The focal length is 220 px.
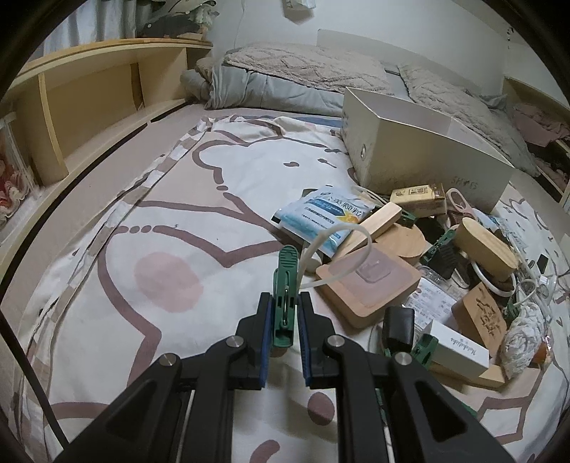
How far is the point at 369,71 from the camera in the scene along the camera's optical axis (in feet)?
2.162

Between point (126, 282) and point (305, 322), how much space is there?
0.147 meters

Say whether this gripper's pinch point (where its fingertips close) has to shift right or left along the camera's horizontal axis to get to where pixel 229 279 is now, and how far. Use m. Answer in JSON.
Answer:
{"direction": "left", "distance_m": 0.042}

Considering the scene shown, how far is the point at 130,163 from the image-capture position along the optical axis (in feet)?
1.098

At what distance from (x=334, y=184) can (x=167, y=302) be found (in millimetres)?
257

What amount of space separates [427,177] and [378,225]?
0.158m

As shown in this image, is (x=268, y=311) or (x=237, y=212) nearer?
(x=268, y=311)

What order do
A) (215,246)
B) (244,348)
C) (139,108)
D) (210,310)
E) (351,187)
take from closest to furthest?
1. (244,348)
2. (210,310)
3. (215,246)
4. (351,187)
5. (139,108)

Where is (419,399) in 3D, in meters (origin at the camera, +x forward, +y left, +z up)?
(0.042, -0.040, -0.046)

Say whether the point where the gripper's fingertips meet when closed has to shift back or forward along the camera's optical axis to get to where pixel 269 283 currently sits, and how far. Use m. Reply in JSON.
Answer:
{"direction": "forward", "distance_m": 0.044}

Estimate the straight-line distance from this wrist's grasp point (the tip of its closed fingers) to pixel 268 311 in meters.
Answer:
0.034

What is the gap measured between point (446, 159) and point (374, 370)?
31.2cm

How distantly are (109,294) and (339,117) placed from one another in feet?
2.592

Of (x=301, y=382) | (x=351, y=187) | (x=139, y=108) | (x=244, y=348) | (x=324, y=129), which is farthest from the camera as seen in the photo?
(x=139, y=108)

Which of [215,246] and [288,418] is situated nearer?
[288,418]

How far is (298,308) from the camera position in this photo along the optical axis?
104 millimetres

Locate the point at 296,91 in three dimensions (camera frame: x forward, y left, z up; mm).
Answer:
(629, -47, 530)

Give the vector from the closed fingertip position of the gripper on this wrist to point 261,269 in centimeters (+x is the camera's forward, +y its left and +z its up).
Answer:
(5.2, 1.8, 1.3)

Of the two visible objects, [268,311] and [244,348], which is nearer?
[244,348]

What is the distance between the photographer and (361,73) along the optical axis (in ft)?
2.108

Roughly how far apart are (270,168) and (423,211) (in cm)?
22.0

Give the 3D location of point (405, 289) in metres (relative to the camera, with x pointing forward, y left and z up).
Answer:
(0.146, -0.093, -0.035)

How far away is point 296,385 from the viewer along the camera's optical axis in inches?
4.57

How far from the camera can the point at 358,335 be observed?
0.475 ft

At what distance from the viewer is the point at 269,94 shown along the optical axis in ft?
2.037

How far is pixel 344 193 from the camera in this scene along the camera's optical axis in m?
0.241

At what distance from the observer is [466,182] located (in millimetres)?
251
